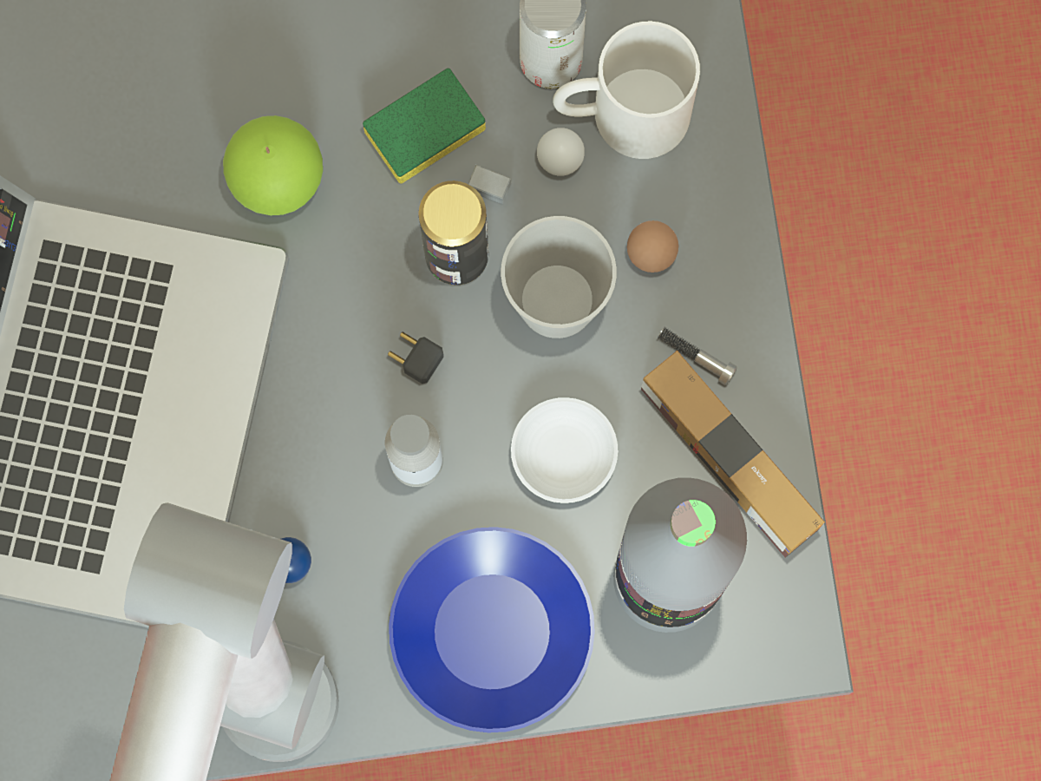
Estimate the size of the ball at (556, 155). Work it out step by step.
Actual size ~ 3.9 cm
Endpoints: (544, 168), (577, 135)
Size in the image = sqrt((577 - 544)**2 + (168 - 135)**2) = 47 px
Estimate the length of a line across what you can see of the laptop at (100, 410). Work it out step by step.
Actual size ~ 32.9 cm
Endpoints: (55, 608), (144, 220)
Size in the image = sqrt((144 - 55)**2 + (608 - 220)**2) = 398 px
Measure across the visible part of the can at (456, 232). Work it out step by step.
Actual size ~ 5.1 cm
Endpoints: (421, 234), (486, 231)
Size in the image = sqrt((486 - 421)**2 + (234 - 231)**2) = 65 px
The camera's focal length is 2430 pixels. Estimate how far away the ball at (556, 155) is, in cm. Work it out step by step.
Depth = focal length * actual size / size in the image = 2430 * 3.9 / 47 = 201.6 cm
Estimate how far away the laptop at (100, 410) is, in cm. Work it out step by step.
Depth = focal length * actual size / size in the image = 2430 * 32.9 / 398 = 200.9 cm
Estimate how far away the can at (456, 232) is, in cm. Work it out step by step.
Depth = focal length * actual size / size in the image = 2430 * 5.1 / 65 = 190.7 cm
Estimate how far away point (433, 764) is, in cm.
262.2
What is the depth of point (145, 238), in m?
2.02
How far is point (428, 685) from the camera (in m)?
1.94
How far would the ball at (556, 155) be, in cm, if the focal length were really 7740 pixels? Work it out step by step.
Depth = focal length * actual size / size in the image = 7740 * 3.9 / 47 = 642.3 cm
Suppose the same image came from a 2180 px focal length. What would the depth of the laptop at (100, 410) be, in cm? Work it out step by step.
Depth = focal length * actual size / size in the image = 2180 * 32.9 / 398 = 180.2 cm
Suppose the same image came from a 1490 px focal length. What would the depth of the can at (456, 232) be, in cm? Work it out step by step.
Depth = focal length * actual size / size in the image = 1490 * 5.1 / 65 = 116.9 cm
